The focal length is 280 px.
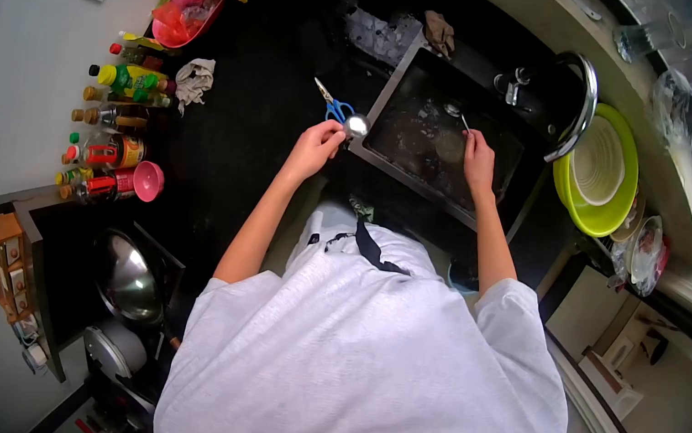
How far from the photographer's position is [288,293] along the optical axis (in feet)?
0.93

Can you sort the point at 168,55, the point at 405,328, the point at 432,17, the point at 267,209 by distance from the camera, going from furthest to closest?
1. the point at 168,55
2. the point at 432,17
3. the point at 267,209
4. the point at 405,328

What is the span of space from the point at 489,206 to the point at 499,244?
0.08m

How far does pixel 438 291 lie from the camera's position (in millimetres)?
395

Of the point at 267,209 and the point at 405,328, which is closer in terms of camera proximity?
the point at 405,328

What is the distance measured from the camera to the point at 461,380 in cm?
23.1

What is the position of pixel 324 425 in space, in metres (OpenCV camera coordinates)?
(-0.014, 0.159, 0.170)

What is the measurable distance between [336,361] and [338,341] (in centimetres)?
2.4

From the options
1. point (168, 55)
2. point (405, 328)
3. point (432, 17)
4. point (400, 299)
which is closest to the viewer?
point (405, 328)

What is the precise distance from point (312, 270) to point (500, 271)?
334 millimetres

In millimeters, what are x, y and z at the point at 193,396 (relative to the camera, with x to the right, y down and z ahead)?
(-126, 155, 176)

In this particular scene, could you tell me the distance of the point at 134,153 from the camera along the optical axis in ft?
2.08

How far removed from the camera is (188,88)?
651 mm

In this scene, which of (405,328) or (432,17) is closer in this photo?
(405,328)

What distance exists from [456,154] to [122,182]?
100.8 centimetres

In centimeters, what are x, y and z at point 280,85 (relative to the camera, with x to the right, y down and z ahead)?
(-17.0, -34.7, 67.3)

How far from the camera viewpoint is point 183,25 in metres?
0.50

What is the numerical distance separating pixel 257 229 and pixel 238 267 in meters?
0.07

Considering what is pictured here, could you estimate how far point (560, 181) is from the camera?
0.55m

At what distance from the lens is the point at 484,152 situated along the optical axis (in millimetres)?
533

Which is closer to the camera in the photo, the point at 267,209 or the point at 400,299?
the point at 400,299

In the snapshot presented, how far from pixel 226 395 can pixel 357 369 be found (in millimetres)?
117

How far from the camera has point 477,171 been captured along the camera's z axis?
53.1 cm
